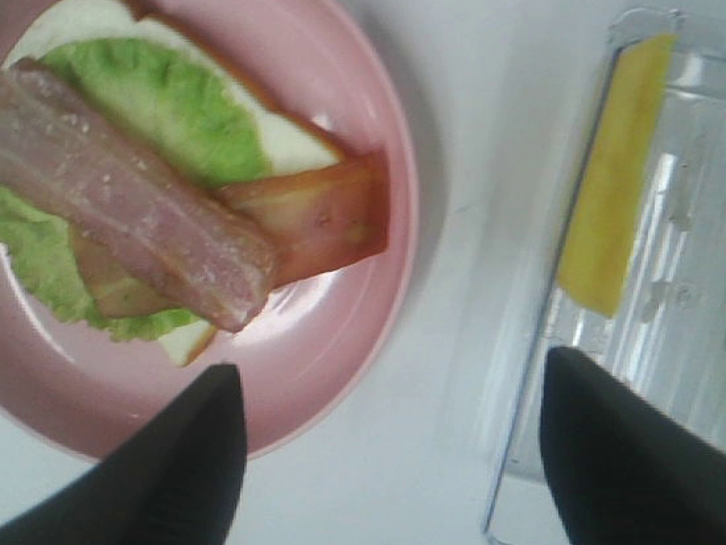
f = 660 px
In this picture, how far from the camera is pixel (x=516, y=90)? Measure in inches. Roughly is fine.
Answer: approximately 10 inches
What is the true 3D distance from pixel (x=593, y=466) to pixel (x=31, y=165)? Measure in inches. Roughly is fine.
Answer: approximately 9 inches
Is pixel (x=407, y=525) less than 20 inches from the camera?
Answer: yep
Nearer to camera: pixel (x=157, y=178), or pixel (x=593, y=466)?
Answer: pixel (x=593, y=466)
